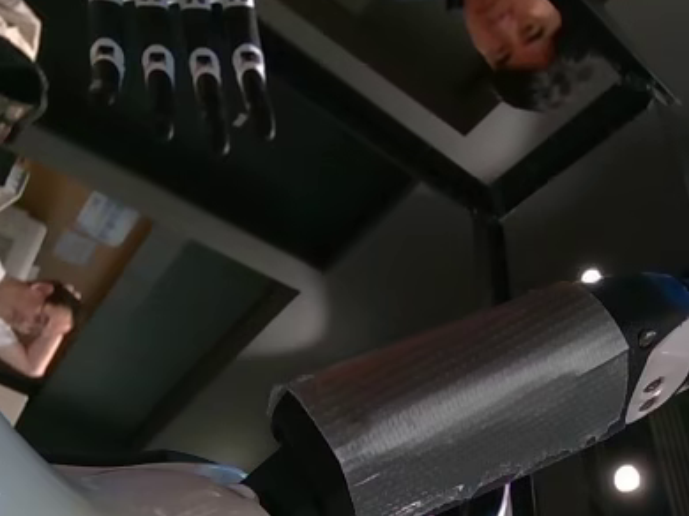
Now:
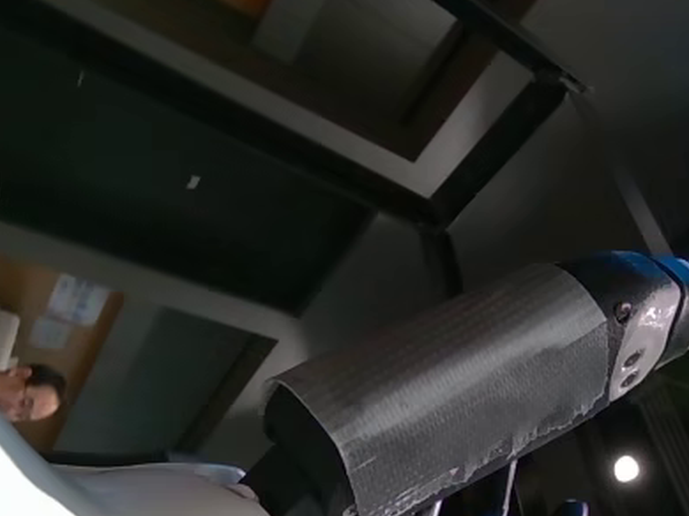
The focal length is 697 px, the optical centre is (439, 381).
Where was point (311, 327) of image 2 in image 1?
[336, 284]
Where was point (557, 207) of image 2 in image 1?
[601, 204]
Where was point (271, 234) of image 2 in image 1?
[309, 184]
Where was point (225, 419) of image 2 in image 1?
[238, 359]
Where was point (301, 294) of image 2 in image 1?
[330, 250]
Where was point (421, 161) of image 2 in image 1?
[473, 136]
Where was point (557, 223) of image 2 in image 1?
[598, 220]
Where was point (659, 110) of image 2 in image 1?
out of view
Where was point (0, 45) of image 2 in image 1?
out of view
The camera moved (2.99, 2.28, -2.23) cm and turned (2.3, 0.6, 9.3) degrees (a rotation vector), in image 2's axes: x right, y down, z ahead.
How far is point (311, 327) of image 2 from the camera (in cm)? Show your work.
Same point in image 1: (336, 284)
Lens distortion: small
With the camera's turn undone = (336, 284) rotated by (-2.3, -0.6, -9.3) degrees = (317, 331)
Parallax in x = 317 - 311 = 6 px, too small to triangulate
Estimated depth: about 403.3 cm
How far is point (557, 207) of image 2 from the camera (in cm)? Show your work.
Same point in image 1: (601, 204)
Lens distortion: small
With the camera's turn undone = (601, 204) rotated by (-2.3, -0.6, -9.3) degrees = (564, 211)
Parallax in x = 564 - 557 = 7 px, too small to triangulate
Estimated depth: about 355.5 cm
